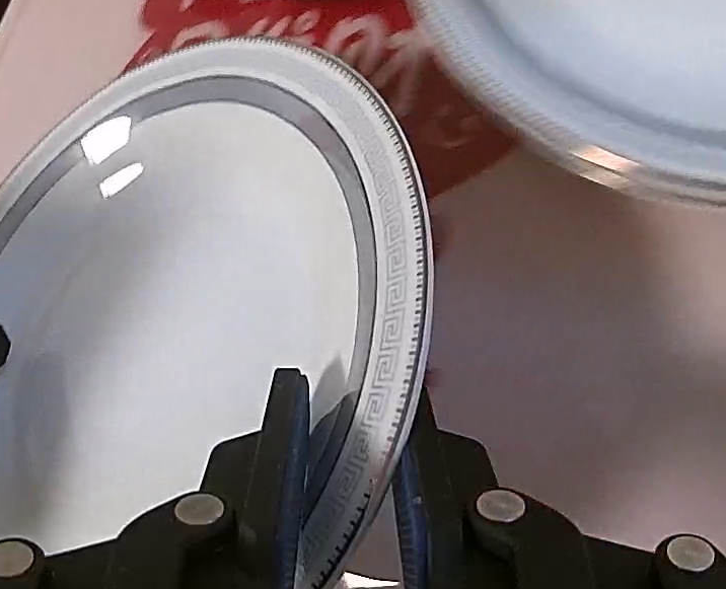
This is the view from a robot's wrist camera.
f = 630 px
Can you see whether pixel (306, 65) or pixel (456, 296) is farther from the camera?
Pixel (456, 296).
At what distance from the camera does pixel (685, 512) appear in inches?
5.9 inches.
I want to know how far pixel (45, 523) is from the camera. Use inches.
6.1 inches.
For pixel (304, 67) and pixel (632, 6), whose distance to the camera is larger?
Pixel (632, 6).
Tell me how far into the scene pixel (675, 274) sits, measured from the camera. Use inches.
6.3 inches.
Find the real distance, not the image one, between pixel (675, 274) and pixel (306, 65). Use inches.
4.5 inches.
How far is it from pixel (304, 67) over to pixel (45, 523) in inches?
5.6 inches.
